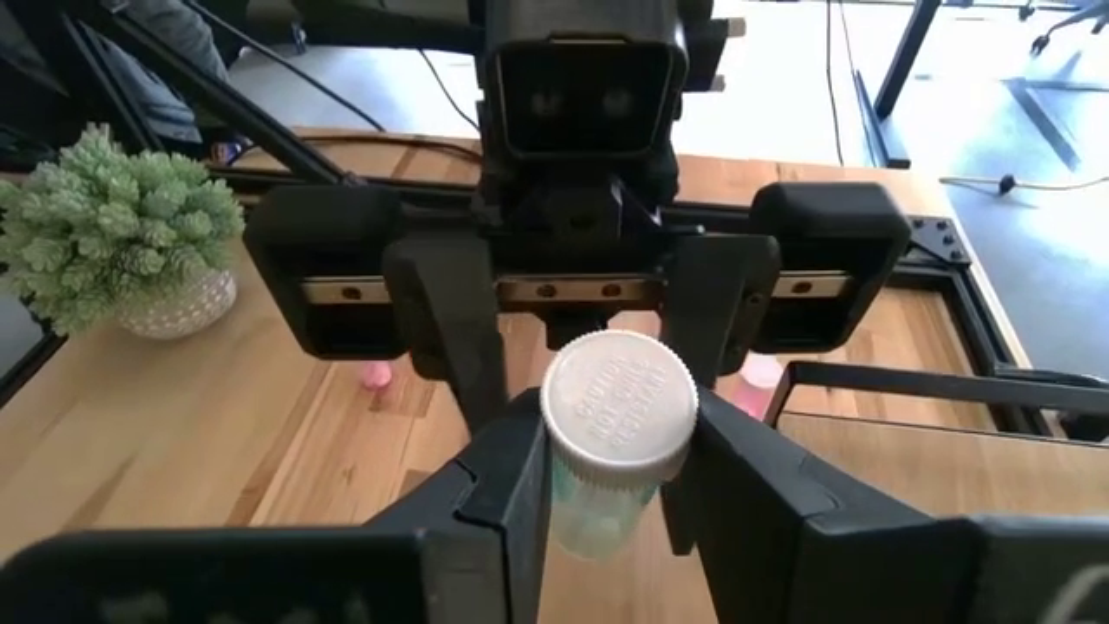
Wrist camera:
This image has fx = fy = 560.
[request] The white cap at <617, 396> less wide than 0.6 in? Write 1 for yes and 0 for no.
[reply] 0
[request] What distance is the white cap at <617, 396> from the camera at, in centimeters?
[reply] Its depth is about 9.4 cm.
